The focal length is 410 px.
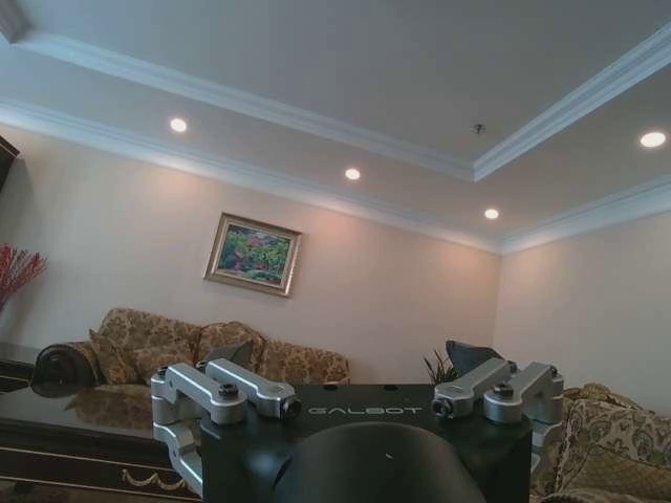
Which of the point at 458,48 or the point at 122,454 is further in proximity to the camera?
the point at 458,48

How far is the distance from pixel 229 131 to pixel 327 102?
2.953ft

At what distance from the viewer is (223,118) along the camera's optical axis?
120.38 inches

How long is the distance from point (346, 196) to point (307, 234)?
544 millimetres

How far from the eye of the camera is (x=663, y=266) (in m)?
2.620

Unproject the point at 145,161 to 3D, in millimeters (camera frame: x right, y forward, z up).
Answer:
(-1669, 3666, 834)

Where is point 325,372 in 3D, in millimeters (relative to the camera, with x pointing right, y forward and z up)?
(-42, 3355, -969)

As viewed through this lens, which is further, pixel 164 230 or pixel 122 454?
pixel 164 230

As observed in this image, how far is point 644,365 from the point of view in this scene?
2.561m

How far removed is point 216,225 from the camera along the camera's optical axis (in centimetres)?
370.4

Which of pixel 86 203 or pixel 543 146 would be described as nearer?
pixel 543 146

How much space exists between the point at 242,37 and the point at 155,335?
7.232ft

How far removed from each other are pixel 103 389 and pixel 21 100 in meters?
2.659

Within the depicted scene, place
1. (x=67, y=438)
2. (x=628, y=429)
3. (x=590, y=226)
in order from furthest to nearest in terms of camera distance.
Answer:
(x=590, y=226) > (x=628, y=429) > (x=67, y=438)

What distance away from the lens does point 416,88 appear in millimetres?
2498

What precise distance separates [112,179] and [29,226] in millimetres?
747

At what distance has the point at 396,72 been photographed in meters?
2.395

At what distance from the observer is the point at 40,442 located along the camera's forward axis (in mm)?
1416

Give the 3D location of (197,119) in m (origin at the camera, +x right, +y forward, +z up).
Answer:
(-1.032, 3.162, 1.044)

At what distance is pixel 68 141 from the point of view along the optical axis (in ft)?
11.608

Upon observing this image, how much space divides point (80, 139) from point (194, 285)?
5.356 feet

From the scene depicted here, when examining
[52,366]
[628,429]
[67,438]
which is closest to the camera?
[67,438]

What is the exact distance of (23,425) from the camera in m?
1.395
